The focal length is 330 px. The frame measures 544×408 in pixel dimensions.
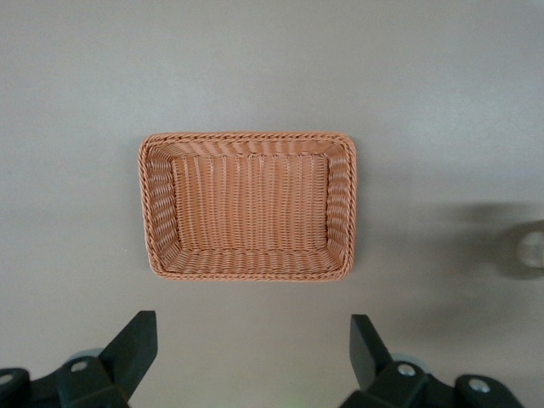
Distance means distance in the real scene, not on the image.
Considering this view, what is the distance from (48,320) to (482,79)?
914 millimetres

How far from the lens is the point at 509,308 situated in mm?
628

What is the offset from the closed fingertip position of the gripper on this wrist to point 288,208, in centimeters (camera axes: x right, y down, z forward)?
(3.5, -6.0, 42.7)

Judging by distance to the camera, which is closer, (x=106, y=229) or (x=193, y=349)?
(x=106, y=229)

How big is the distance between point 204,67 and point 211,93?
4.2 cm

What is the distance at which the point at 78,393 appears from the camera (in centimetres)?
9.4

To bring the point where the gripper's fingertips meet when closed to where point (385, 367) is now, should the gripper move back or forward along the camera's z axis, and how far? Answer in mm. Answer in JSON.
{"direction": "back", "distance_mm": 53}

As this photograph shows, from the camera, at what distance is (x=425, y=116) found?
0.561 meters

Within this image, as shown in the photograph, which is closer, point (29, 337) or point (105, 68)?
point (105, 68)

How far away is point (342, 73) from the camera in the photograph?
54.9cm

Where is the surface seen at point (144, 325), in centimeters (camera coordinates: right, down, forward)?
(-5.5, 5.0, 13.8)

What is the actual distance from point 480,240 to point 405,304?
183mm

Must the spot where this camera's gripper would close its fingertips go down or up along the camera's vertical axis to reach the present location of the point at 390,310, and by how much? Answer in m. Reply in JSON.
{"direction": "down", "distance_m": 0.136}

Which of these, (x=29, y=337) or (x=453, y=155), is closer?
(x=453, y=155)

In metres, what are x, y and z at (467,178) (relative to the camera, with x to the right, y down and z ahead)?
(0.341, -0.053, 0.581)

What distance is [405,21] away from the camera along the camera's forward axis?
1.744 ft

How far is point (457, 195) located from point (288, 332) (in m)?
0.406

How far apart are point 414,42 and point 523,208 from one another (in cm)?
35.6

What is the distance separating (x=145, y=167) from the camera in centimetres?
52.4

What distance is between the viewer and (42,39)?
0.545 meters

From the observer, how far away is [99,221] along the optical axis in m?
0.606

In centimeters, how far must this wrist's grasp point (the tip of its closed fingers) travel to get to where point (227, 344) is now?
53.8

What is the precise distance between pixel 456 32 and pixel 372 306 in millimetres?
498

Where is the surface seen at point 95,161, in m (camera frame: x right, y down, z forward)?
(-0.320, -0.082, 0.585)

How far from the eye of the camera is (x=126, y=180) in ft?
1.937
